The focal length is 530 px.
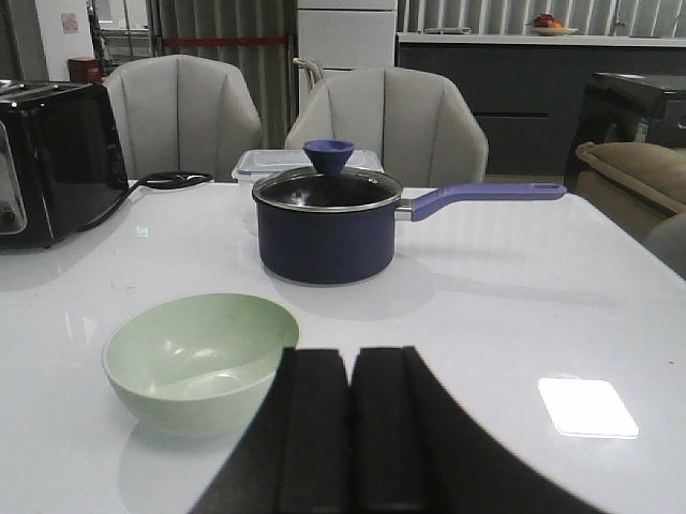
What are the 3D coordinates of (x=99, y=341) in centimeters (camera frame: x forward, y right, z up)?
(47.1, -21.3, -8.5)

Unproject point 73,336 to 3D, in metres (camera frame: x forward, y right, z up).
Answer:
(0.477, -0.238, -0.083)

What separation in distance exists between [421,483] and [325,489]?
15mm

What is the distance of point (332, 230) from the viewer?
0.539 metres

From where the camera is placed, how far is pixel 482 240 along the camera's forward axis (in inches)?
27.44

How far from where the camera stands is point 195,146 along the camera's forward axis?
150.8 cm

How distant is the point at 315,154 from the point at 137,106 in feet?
3.601

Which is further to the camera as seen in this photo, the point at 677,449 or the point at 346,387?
the point at 677,449

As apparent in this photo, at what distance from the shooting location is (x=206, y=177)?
92.7cm

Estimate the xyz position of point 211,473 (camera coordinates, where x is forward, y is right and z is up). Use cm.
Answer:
(33.6, -8.1, -14.5)

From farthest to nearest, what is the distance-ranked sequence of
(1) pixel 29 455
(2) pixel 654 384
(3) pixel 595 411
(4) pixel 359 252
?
(4) pixel 359 252 → (2) pixel 654 384 → (3) pixel 595 411 → (1) pixel 29 455

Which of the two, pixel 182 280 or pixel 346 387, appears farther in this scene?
pixel 182 280

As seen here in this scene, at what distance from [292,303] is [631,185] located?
120.6 cm

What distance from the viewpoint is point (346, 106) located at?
131.9 cm

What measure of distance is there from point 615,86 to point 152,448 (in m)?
2.069

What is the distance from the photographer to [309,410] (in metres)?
0.093

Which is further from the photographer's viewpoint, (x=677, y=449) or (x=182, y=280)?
(x=182, y=280)

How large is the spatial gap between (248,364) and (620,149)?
146.2 centimetres

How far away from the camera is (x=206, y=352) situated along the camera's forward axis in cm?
45.2

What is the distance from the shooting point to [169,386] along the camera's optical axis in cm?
41.6

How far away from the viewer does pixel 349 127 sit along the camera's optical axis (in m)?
1.326

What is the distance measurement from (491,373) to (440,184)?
904mm

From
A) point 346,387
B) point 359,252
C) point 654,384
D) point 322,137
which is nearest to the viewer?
point 346,387
